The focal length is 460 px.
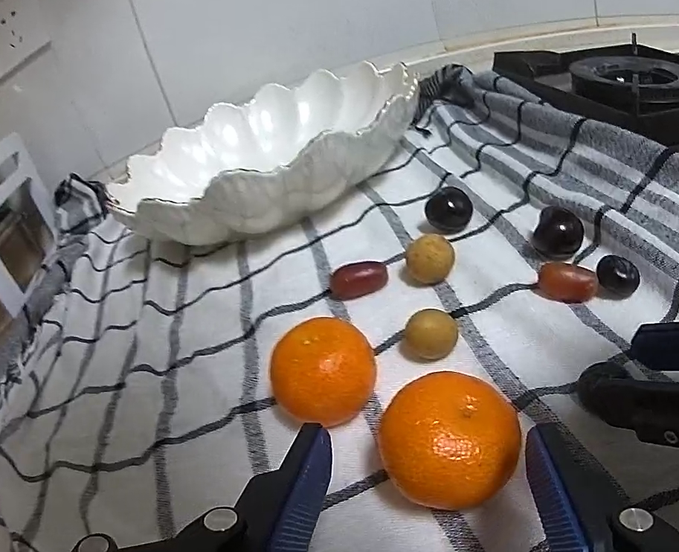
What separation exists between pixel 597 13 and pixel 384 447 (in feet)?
2.209

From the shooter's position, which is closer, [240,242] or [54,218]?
[240,242]

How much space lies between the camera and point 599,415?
0.465 feet

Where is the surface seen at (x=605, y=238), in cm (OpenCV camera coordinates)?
(13.8, -2.2, 21.0)

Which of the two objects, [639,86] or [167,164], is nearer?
[639,86]

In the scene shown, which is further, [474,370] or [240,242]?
[240,242]

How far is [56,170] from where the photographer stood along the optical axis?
490 millimetres

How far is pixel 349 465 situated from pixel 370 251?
0.144m

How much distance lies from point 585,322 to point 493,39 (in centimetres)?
48.2

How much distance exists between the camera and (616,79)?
0.314m

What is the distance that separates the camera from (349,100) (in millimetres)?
451

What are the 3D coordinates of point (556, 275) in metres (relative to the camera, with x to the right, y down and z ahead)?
(0.098, -0.001, 0.192)

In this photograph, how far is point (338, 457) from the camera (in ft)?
0.556

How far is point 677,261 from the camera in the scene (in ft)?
0.555

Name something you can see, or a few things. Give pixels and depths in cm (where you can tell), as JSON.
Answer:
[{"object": "checked cloth", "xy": [152, 480], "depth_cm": 18.8}, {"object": "white scalloped bowl", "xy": [286, 160]}]

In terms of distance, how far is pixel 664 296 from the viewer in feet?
0.561

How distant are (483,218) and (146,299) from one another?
0.240 meters

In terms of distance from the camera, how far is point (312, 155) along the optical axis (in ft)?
0.879
